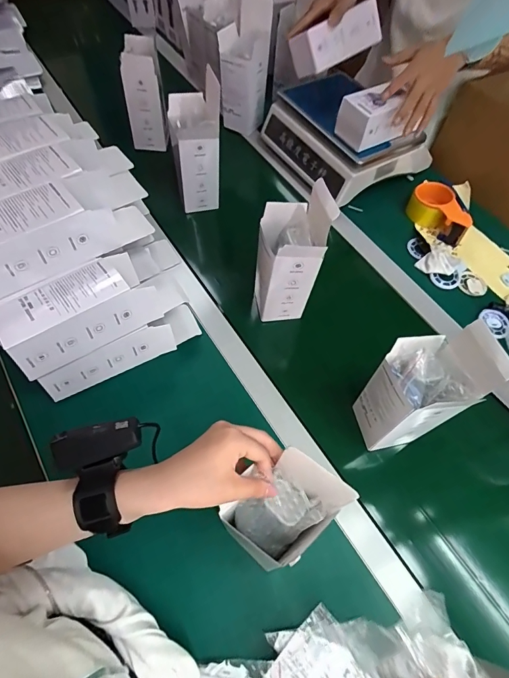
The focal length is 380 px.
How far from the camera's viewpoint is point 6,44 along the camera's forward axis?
939mm

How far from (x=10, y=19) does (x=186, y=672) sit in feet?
4.62

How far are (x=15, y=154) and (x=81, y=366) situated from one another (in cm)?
30.0

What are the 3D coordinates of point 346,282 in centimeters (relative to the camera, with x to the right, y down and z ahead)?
(27.0, -16.5, 111.3)

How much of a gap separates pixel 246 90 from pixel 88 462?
0.82 m

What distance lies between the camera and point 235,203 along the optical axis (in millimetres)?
1039

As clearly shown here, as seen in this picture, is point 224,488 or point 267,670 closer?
point 224,488

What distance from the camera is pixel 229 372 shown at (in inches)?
24.50

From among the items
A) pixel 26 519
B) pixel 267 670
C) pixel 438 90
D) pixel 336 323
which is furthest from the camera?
pixel 336 323

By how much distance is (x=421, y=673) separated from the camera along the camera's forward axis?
0.25 m

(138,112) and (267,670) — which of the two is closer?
(267,670)

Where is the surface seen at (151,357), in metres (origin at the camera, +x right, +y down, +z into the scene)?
(-0.163, 0.030, 0.608)

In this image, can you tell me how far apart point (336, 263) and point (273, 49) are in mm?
533

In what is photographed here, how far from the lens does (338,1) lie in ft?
2.25

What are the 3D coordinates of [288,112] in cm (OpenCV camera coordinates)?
(7.4, -48.2, 80.6)

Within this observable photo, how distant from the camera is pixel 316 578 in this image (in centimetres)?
50.4

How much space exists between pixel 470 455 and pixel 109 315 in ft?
2.23

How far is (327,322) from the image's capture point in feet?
3.88

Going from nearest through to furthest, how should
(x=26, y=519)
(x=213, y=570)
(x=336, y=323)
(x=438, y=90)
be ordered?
(x=26, y=519) → (x=213, y=570) → (x=438, y=90) → (x=336, y=323)

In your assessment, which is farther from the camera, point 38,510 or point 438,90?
point 438,90

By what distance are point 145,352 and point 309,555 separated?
0.37 metres

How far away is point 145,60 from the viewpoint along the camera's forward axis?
0.70 metres

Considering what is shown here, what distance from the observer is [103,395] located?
584 mm
